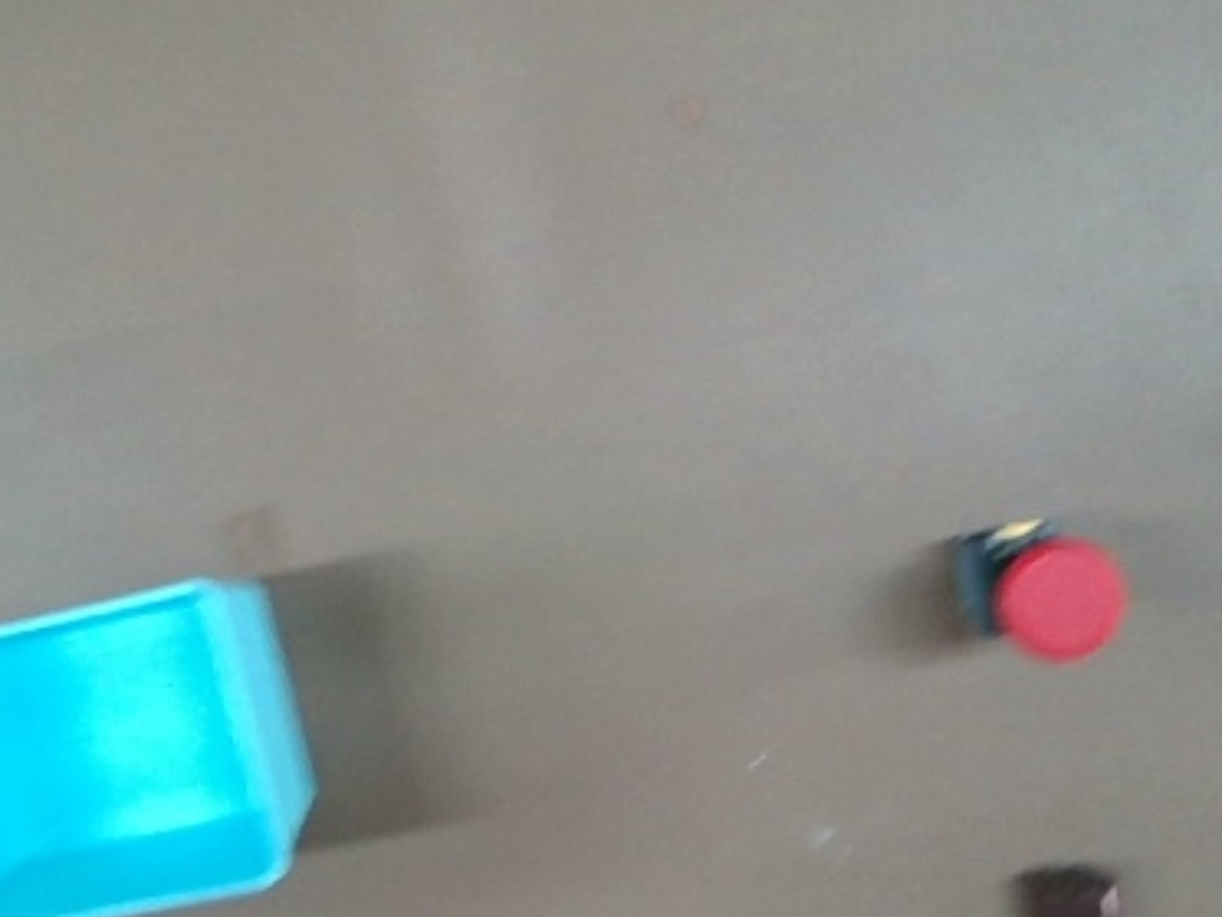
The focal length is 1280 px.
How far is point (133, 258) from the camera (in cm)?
49.2
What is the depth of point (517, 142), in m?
0.475
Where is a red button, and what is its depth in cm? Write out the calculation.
Location: (1059, 599)
Edge pixels: (1017, 643), (1105, 555)
Span in pixels = √((1105 − 1017)² + (643 − 555)²) = 124 px
Real span ≈ 3.9 cm
Depth = focal length × real span ÷ span in pixels = 1280 × 3.9 ÷ 124 = 40.3 cm
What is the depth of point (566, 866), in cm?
50.2
